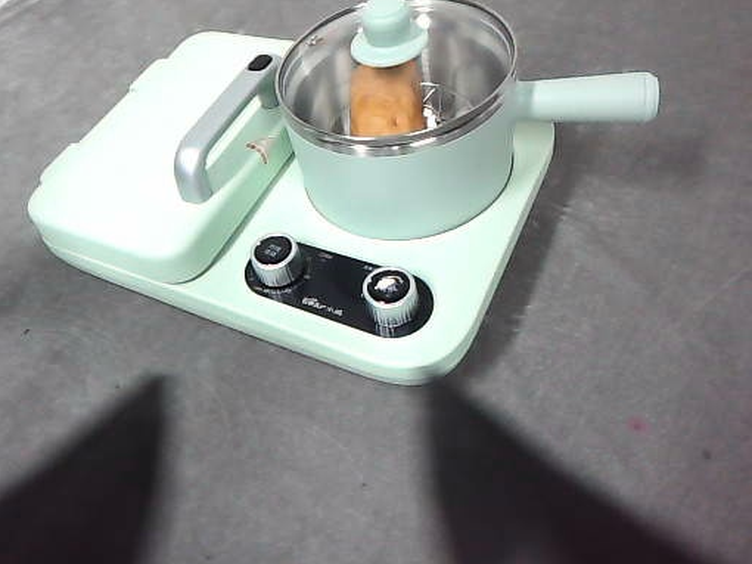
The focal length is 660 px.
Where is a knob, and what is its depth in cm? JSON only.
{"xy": [387, 27], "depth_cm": 40.7}
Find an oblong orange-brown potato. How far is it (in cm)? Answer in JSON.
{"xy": [387, 98], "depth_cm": 42.9}
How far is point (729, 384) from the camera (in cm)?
39.8
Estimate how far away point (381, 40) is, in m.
0.41
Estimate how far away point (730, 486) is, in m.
0.36
